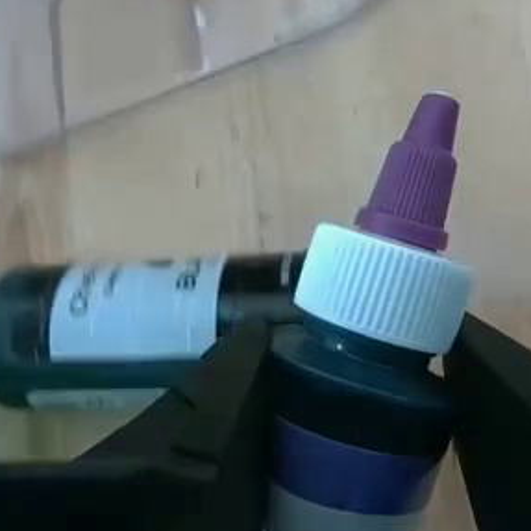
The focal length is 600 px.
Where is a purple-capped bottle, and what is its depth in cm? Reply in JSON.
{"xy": [363, 400], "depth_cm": 7.9}
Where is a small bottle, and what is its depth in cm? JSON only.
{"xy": [78, 335], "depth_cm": 12.4}
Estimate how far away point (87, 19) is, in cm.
17.8
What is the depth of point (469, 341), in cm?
9.2
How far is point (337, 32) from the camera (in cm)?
16.9
